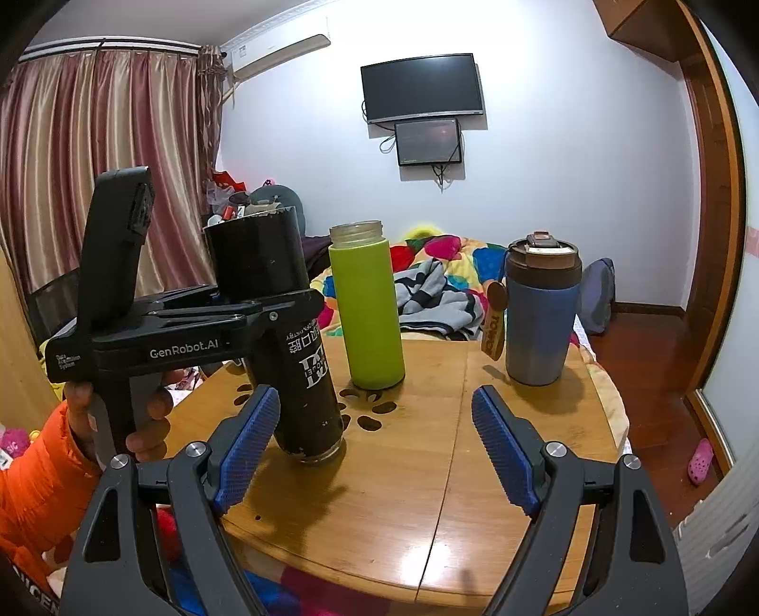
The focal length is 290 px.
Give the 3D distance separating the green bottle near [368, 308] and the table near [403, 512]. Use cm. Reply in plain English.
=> Measured point to point, the green bottle near [368, 308] and the table near [403, 512] are 19.1 centimetres apart.
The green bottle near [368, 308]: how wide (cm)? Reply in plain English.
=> The true width of the green bottle near [368, 308] is 6.0 centimetres.
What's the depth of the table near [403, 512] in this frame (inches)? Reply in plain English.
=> The distance from the camera to the table near [403, 512] is 7.1 inches.
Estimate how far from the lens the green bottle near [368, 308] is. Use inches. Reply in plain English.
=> The depth of the green bottle near [368, 308] is 11.5 inches.
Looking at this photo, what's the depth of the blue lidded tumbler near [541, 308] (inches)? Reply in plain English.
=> Looking through the camera, the blue lidded tumbler near [541, 308] is about 9.5 inches away.
